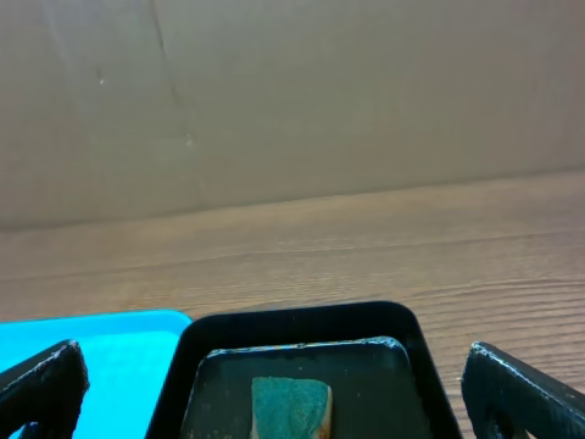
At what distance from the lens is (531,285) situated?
38.8 cm

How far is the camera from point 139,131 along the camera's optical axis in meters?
0.59

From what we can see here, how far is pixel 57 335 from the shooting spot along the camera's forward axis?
39.5 cm

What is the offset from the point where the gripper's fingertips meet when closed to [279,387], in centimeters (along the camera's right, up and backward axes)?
(-0.4, -8.3, -18.1)

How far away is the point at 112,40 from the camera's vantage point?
0.53 meters

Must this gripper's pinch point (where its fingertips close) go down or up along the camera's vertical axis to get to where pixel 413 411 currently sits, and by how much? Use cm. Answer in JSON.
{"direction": "down", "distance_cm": 10.0}

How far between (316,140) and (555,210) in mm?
325

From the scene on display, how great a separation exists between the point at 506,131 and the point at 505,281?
289 millimetres

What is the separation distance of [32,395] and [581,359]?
0.36 meters

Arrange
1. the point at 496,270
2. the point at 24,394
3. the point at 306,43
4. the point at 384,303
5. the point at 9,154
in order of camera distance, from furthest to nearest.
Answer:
the point at 9,154
the point at 306,43
the point at 496,270
the point at 384,303
the point at 24,394

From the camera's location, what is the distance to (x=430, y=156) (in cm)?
60.9

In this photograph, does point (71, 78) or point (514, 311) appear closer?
point (514, 311)

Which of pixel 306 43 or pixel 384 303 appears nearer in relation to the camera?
pixel 384 303

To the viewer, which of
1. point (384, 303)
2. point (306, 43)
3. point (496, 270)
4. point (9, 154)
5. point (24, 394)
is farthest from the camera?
point (9, 154)

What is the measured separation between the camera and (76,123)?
583 millimetres

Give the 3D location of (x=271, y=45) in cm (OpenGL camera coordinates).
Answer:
(-2.9, 23.6, -53.3)

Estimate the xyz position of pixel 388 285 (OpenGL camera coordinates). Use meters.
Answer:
(0.098, -0.068, -0.414)

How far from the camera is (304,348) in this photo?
1.120 feet

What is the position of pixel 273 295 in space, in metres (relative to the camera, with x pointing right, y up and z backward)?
(-0.021, -0.081, -0.423)

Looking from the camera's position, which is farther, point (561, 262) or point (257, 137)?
point (257, 137)

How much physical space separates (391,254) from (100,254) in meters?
0.40

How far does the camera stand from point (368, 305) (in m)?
0.33

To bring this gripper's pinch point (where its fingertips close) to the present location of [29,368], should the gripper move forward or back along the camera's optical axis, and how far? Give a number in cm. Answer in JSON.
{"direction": "back", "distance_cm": 2.1}

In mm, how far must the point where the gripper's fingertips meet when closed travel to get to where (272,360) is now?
255

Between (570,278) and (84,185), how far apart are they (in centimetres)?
66.4

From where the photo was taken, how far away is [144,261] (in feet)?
1.71

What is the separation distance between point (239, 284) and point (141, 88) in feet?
1.07
